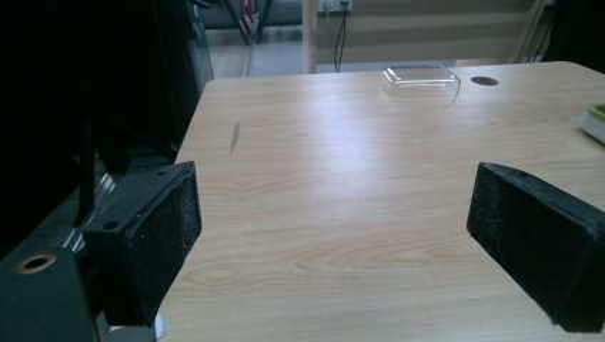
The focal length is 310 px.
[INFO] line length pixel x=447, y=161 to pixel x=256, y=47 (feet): 9.5
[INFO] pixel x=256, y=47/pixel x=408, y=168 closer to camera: pixel x=408, y=168
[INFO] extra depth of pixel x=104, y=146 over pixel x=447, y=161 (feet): 3.5
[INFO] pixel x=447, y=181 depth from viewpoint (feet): 1.2
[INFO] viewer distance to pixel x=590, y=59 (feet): 4.3
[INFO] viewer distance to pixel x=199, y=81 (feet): 5.2
